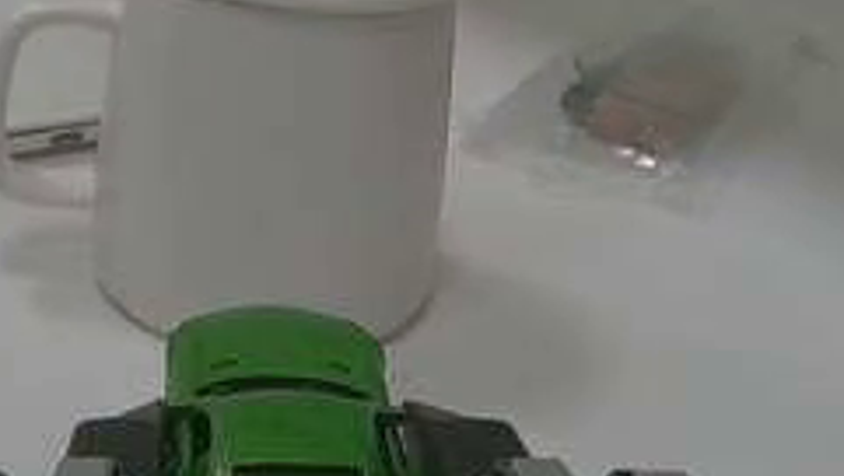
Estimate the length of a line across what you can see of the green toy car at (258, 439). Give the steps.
Actual span ≈ 3.3 cm
Opposite edges: (166, 439), (400, 439)
Apparent span = 400 − 166 = 234 px
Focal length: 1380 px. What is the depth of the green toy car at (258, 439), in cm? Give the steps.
Depth = focal length × actual span ÷ apparent span = 1380 × 3.3 ÷ 234 = 19.5 cm
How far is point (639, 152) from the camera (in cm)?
45.9
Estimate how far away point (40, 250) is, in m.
0.383
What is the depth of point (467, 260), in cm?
40.2
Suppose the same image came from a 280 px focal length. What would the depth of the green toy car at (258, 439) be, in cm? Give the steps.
Depth = focal length × actual span ÷ apparent span = 280 × 3.3 ÷ 234 = 3.9 cm
